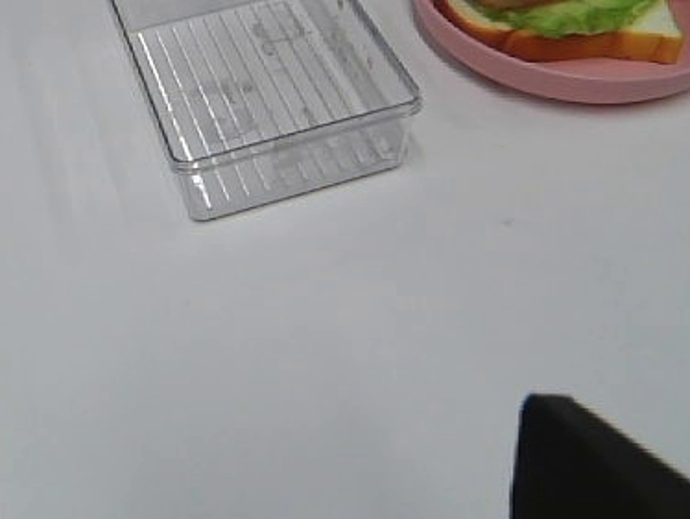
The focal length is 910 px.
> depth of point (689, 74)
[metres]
0.514 m
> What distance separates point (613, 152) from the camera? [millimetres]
512 mm
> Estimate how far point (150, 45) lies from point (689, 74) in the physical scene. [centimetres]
31.2 cm
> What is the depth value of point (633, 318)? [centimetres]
44.3 cm
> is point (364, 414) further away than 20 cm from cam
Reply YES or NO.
YES
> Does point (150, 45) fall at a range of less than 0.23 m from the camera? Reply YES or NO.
NO
